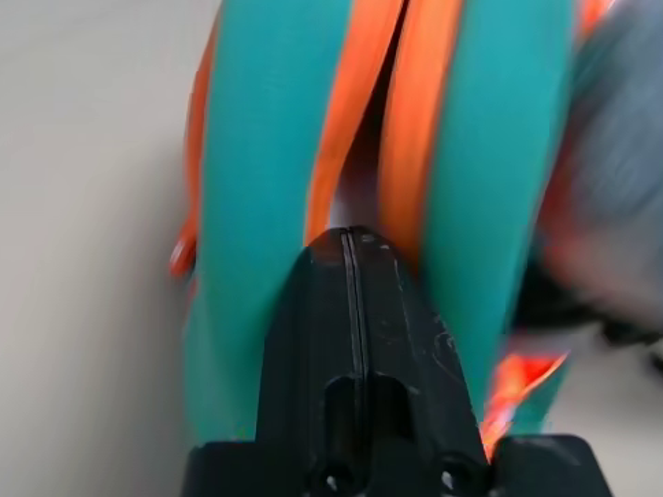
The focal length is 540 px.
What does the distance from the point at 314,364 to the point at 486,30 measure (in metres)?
0.072

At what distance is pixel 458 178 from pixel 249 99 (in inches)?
1.74

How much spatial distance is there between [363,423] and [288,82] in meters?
0.059

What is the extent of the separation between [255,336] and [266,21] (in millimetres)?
63

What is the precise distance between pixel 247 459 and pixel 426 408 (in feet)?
0.079

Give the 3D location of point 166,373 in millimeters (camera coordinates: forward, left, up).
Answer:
(271, 83, -62)

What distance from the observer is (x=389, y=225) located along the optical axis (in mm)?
117

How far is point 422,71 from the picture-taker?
0.106 meters

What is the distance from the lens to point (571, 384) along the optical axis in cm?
34.7

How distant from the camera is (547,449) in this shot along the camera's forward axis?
6.7cm

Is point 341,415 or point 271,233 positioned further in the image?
point 271,233

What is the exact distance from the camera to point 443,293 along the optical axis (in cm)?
11.8

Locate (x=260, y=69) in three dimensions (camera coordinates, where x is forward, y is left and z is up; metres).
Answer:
(0.098, 0.013, 0.033)

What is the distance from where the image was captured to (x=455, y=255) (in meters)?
0.115

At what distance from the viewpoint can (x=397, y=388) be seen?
7.6 centimetres

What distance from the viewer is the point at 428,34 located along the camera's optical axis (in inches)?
4.14

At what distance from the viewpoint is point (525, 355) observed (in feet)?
0.712

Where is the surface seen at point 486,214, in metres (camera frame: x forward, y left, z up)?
(0.112, -0.032, 0.007)

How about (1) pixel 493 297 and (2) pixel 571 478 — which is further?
(1) pixel 493 297

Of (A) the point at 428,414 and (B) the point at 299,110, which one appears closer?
(A) the point at 428,414

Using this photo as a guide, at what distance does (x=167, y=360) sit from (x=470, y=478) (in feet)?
0.768
